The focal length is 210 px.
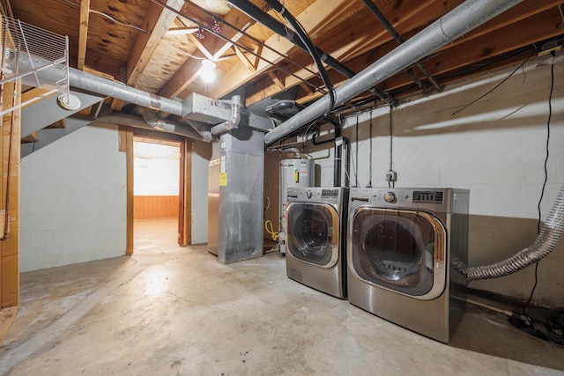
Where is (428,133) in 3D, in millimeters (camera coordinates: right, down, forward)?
(1641, -611, 2393)

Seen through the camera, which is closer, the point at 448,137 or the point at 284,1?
the point at 284,1

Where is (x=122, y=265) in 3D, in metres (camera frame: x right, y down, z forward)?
(-2.14, 1.04, 2.88)

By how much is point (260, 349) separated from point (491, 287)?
217cm

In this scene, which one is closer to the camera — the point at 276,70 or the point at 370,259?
the point at 370,259

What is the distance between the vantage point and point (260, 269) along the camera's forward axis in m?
2.80

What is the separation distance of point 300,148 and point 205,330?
2.95 m

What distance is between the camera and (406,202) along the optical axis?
1.55 m

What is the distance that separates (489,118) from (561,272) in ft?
4.58

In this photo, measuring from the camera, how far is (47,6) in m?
1.63

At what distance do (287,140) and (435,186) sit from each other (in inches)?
98.7

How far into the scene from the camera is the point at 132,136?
11.2ft

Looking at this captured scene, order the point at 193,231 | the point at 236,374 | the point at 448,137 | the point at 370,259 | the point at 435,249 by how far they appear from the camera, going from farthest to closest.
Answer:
the point at 193,231, the point at 448,137, the point at 370,259, the point at 435,249, the point at 236,374

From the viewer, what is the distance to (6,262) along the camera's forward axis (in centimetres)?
166

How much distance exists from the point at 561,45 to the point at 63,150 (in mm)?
5305

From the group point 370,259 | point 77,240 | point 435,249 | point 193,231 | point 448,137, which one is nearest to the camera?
point 435,249

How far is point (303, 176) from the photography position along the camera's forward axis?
3.27 meters

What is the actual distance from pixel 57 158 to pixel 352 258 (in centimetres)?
387

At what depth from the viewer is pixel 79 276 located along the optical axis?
2486 mm

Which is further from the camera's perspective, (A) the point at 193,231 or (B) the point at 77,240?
(A) the point at 193,231

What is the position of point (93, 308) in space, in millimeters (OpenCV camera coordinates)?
(-1599, 1026, 1818)

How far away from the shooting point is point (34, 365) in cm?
122

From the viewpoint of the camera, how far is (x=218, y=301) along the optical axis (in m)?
1.96
